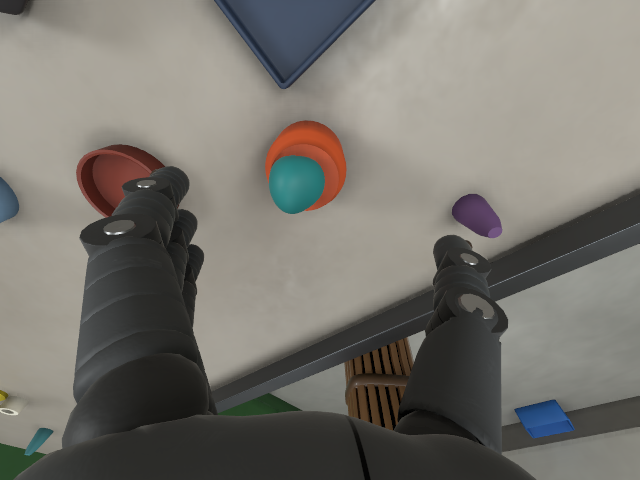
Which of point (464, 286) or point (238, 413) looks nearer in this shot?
point (464, 286)

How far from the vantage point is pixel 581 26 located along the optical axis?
0.23m

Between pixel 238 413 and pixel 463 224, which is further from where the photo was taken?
pixel 238 413

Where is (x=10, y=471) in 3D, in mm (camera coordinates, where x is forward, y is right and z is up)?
(1153, -1480, -1107)

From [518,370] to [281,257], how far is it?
2.83m

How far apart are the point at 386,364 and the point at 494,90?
0.85 m

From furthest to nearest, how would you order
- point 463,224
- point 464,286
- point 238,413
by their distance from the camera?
point 238,413, point 463,224, point 464,286

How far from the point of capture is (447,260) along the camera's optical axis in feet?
0.38

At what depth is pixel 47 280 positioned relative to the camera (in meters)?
0.43

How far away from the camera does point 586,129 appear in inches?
11.17

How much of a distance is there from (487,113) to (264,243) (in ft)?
1.10

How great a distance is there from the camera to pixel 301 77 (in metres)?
0.26

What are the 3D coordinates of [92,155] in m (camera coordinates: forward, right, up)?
(0.281, -0.265, 0.098)

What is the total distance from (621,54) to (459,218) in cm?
21.4

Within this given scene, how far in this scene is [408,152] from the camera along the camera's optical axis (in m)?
0.30

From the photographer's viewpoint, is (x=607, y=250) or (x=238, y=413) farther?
(x=238, y=413)

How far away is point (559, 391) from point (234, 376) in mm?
3360

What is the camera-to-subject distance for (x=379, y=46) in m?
0.24

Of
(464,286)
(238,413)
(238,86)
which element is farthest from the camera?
(238,413)

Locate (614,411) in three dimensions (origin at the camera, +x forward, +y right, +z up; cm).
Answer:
(245.9, 300.5, -175.0)

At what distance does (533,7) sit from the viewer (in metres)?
0.23

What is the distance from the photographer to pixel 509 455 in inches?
107.21

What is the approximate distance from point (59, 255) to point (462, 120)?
631 millimetres
